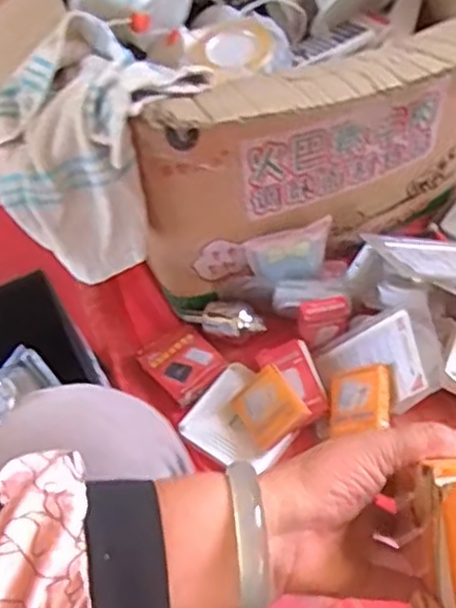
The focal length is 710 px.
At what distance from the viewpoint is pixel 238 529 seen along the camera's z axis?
314 millimetres

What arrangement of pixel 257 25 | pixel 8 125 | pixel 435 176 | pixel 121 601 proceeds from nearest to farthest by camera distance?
pixel 121 601, pixel 8 125, pixel 257 25, pixel 435 176

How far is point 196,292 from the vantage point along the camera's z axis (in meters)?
0.98

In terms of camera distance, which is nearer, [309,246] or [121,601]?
[121,601]

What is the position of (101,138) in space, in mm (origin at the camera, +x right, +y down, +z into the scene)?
(-122, -159, 732)

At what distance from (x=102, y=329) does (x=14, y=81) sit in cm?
34.8

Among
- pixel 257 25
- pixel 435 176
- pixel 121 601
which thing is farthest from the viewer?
pixel 435 176

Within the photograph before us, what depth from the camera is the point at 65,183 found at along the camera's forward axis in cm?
76.3

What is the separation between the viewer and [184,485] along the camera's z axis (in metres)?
0.33

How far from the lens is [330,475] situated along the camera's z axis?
1.086 ft

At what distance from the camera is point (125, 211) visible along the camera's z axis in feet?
2.58

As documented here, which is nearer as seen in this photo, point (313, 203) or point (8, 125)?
point (8, 125)

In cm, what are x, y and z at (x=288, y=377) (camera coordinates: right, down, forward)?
(7.7, 9.5, 89.3)

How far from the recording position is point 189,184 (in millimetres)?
839

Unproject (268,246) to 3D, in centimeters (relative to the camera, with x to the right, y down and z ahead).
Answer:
(5.2, -7.1, 90.8)

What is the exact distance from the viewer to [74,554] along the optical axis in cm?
29.2

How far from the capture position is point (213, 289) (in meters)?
0.98

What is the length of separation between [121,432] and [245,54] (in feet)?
1.91

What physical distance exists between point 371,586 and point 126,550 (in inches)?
5.47

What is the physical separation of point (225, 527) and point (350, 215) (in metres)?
0.70

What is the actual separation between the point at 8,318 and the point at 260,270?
0.32 m

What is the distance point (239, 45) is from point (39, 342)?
0.43 metres

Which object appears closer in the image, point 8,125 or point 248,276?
point 8,125
